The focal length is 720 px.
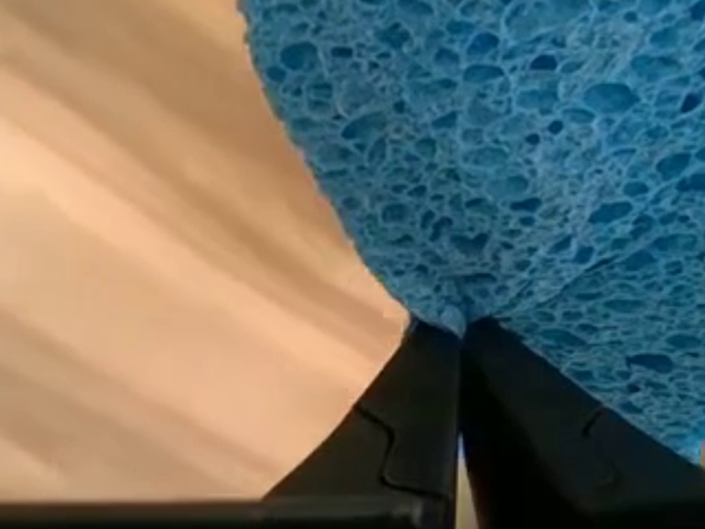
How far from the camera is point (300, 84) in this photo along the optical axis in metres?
0.088

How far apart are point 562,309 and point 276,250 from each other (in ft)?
0.516

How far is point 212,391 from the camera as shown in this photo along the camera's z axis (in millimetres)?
253

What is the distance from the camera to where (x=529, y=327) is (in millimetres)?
106

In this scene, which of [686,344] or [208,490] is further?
[208,490]

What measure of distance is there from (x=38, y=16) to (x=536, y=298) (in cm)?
19.6

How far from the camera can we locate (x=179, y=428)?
0.253m

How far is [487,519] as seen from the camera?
0.280 feet

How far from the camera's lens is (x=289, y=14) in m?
0.083

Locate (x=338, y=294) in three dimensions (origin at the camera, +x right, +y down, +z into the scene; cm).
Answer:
(-0.5, 1.0, 25.7)

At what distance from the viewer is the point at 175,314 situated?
0.247 meters

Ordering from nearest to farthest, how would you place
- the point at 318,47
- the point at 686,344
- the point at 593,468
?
the point at 593,468 → the point at 318,47 → the point at 686,344

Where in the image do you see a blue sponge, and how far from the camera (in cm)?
[582, 89], 8.5 cm

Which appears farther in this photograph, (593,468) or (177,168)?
(177,168)

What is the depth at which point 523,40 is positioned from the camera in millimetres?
82

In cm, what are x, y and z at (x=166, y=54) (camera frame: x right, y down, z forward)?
(-6.1, -7.0, 23.6)

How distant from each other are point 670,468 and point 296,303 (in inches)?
7.82
